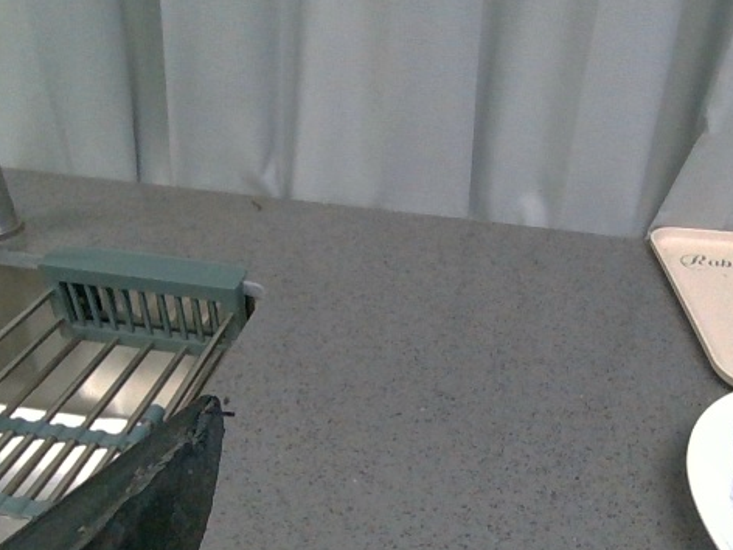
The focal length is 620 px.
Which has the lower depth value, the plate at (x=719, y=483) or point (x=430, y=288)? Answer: the plate at (x=719, y=483)
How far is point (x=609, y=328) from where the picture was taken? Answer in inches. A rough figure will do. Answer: 21 inches
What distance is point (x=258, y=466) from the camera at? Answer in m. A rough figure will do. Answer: 0.39 metres
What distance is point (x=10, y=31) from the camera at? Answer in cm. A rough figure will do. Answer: 69 centimetres
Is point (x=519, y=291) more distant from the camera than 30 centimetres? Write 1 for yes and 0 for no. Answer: 1
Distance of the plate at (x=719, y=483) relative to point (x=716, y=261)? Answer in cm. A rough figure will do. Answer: 36 centimetres
